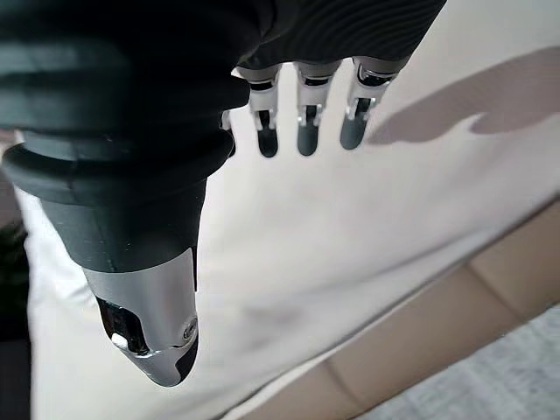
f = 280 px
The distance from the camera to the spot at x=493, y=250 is 12.4 inches.
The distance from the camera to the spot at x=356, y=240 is 10.2 inches.
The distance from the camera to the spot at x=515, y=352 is 19.0 inches.
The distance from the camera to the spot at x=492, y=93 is 8.0 inches.
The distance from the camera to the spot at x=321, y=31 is 3.1 inches.
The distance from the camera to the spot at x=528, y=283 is 12.2 inches.
